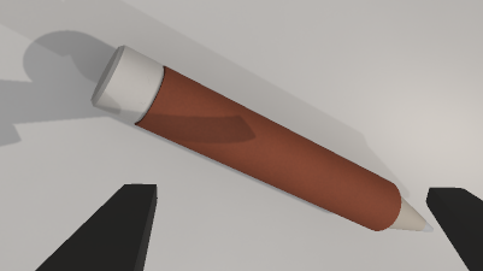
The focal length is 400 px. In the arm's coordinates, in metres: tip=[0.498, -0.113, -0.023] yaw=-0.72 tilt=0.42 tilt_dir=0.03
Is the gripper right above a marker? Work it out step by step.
Marker: at (248, 142)
Spot straight below the gripper: (256, 164)
Offset right in the picture: about -0.003 m
Offset up in the picture: about 0.007 m
Picture right, in the arm's axes = (cos(yaw), sin(yaw)) = (cos(-0.72), sin(-0.72)) = (0.752, -0.659)
Picture up, in the arm's axes = (-sin(yaw), cos(yaw)) = (0.659, 0.752)
Move = offset right * picture right + offset up * picture up = -0.003 * (0.752, -0.659) + 0.007 * (0.659, 0.752) = (0.002, 0.007) m
Goal = tip + move = (0.498, -0.113) + (0.002, 0.007) = (0.500, -0.106) m
Length of the move = sqrt(0.002^2 + 0.007^2) = 0.007 m
Lined up (within 0.02 m)? 0.007 < 0.02, so yes
